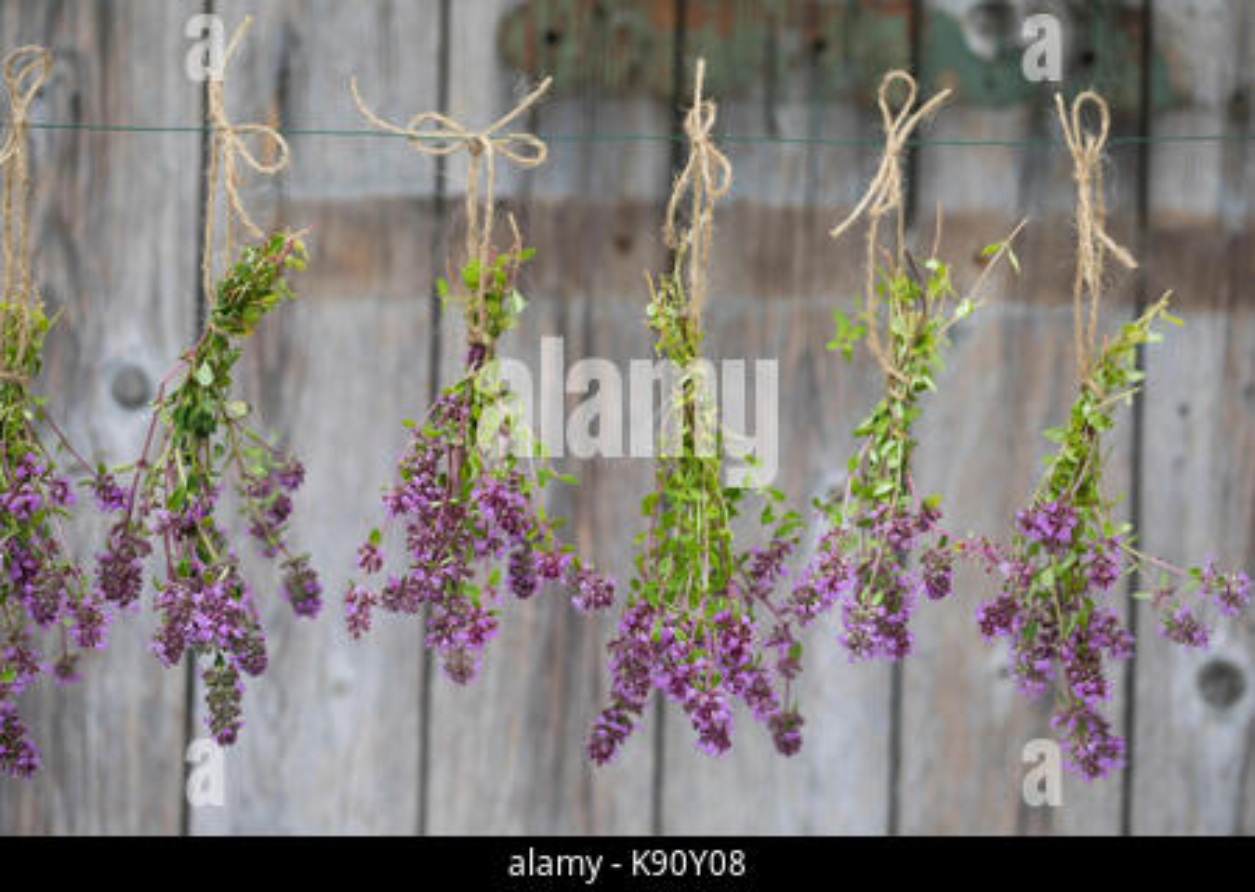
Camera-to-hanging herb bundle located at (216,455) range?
About 1051 millimeters from the camera.
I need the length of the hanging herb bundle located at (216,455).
310 millimeters end to end.
